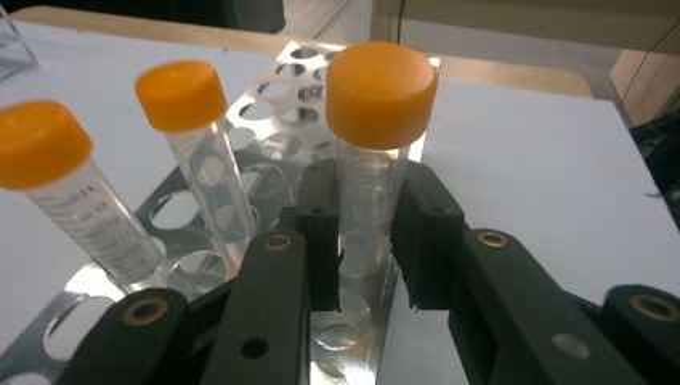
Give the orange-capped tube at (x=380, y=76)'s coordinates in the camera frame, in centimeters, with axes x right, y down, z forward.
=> [0.7, -1.9, 5.6]
